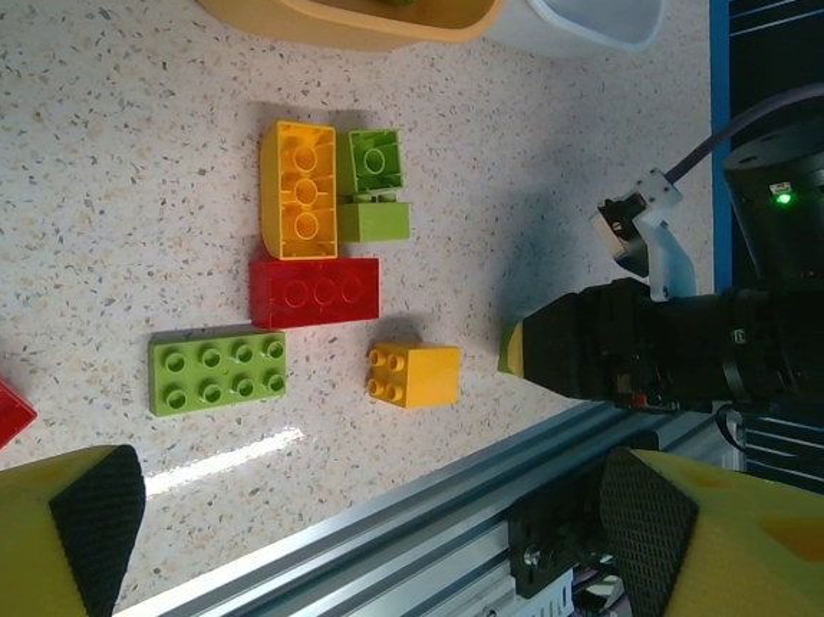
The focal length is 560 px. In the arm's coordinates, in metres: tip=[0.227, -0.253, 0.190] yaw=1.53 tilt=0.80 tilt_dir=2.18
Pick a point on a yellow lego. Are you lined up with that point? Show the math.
Yellow lego: pixel (299, 187)
Going straight down, the gripper lands at: (107, 345)
Error right in the picture ≈ 0.084 m
Error up in the picture ≈ 0.071 m
Picture right, in the arm's axes = (cos(yaw), sin(yaw)) = (cos(1.53), sin(1.53)) = (0.041, 0.999)
Picture up, in the arm's axes = (-sin(yaw), cos(yaw)) = (-0.999, 0.041)
Move = error right × picture right + error up × picture up = 0.084 × (0.041, 0.999) + 0.071 × (-0.999, 0.041) = (-0.067, 0.087) m
Goal = tip + move = (0.227, -0.253) + (-0.067, 0.087) = (0.160, -0.166) m
Length of the move = √((-0.067)² + 0.087²) = 0.110 m
Lined up (within 0.02 m)? 0.110 ≥ 0.02, so no
